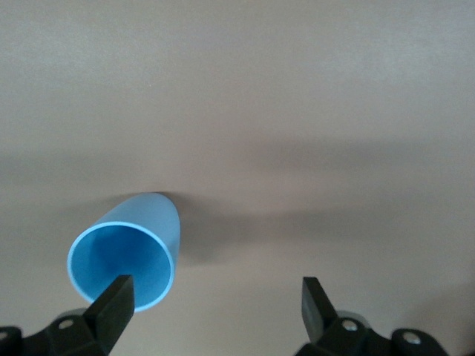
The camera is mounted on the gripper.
Would the sky-blue cup remain out ahead of the end effector after it moves 90 mm forward? True or false?
=> True
Tell me the sideways offset of the sky-blue cup relative to the end effector. Answer in a sentence.
=> With respect to the gripper tips, the lateral displacement of the sky-blue cup is 96 mm left.
